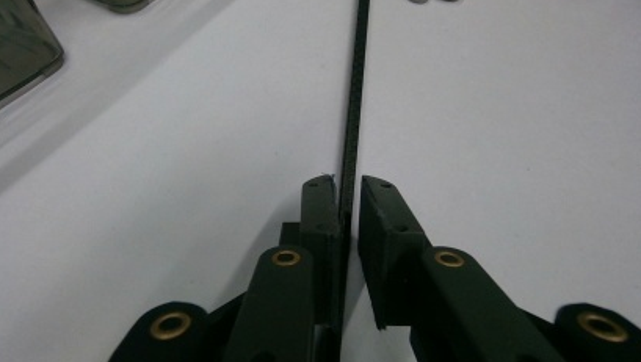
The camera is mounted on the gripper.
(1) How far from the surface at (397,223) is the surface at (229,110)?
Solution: 8.7 cm
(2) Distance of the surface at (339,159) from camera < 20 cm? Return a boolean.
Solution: True
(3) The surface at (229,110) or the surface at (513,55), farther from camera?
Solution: The surface at (513,55)
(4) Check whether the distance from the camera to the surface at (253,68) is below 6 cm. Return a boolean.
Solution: False
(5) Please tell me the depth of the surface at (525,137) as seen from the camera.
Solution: 14.2 cm
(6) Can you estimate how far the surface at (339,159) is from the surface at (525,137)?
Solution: 8.0 cm
